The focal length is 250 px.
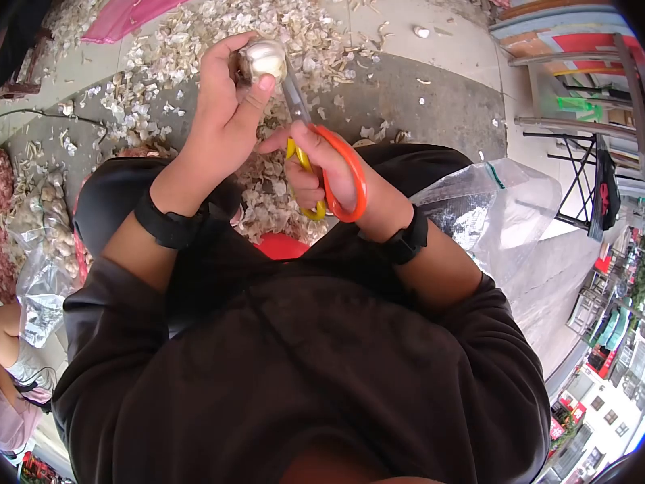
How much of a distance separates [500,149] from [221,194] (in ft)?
3.833

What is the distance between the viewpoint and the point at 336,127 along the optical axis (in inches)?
28.07

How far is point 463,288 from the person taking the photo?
28.1 centimetres

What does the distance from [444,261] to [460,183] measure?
10.8 cm

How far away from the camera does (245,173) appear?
26.80 inches

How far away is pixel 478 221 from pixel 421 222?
0.140 meters

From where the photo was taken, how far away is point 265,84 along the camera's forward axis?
175 mm

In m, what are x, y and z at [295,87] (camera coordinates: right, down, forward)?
(-0.026, -0.152, 0.209)

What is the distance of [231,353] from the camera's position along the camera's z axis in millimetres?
171

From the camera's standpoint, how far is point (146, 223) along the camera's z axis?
0.194m

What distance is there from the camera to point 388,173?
1.180 ft

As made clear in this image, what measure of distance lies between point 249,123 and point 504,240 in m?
0.434

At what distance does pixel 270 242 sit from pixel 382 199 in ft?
1.665

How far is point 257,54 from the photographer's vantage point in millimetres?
163

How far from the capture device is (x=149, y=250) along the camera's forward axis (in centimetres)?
19.8

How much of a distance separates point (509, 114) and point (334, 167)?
1.238 metres

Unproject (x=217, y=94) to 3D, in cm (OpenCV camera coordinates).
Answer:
(-8.3, -11.8, 15.9)

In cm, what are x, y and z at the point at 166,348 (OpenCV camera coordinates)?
(-13.2, 9.0, 16.5)
